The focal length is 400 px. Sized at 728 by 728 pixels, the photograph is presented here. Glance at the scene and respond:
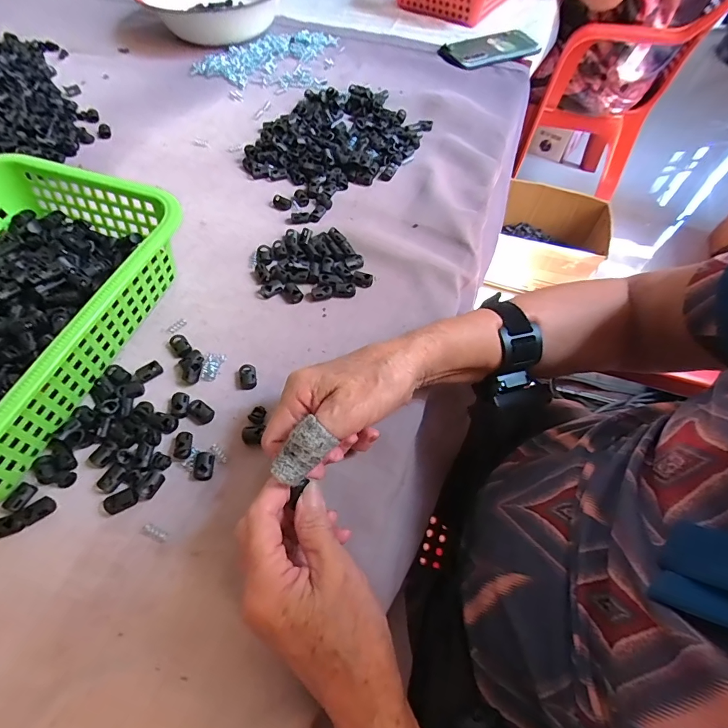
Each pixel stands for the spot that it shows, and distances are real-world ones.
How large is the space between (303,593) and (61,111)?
70.2cm

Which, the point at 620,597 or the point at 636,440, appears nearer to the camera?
the point at 620,597

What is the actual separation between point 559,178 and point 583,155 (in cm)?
16.3

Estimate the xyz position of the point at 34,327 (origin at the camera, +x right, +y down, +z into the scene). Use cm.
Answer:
(-26.7, -2.9, 32.7)

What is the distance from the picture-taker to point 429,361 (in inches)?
10.71

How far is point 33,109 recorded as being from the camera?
1.770 feet

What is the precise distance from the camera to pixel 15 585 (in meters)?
0.269

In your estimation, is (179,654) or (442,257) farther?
(442,257)

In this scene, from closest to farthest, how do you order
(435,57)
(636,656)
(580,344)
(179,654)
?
(636,656)
(179,654)
(580,344)
(435,57)

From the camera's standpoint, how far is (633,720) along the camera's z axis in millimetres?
189

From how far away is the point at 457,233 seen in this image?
443mm

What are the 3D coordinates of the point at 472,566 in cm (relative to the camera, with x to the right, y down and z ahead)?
(8.5, 15.9, 31.6)

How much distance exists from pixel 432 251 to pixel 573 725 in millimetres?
382

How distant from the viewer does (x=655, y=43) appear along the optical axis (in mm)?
952

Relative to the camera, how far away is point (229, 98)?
59.9 centimetres

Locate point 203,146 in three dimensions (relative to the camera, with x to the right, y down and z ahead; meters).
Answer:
(-0.212, -0.288, 0.532)

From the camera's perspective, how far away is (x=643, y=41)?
938 mm

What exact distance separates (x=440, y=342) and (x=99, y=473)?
0.273 meters

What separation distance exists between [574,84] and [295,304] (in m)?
1.124

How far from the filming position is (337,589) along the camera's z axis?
20.8cm

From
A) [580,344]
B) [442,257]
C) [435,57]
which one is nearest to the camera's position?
[580,344]

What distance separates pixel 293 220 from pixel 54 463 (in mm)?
316

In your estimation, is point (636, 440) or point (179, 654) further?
point (636, 440)
